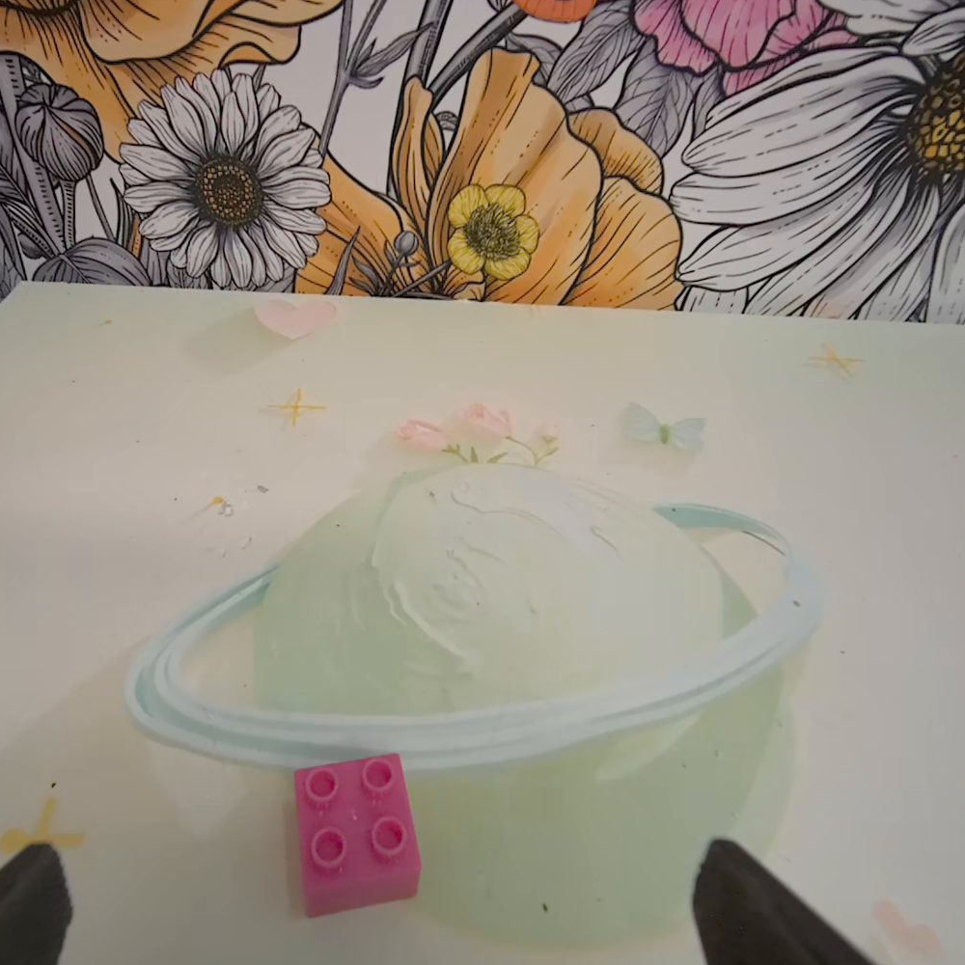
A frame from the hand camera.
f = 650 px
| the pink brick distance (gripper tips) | 82 mm |
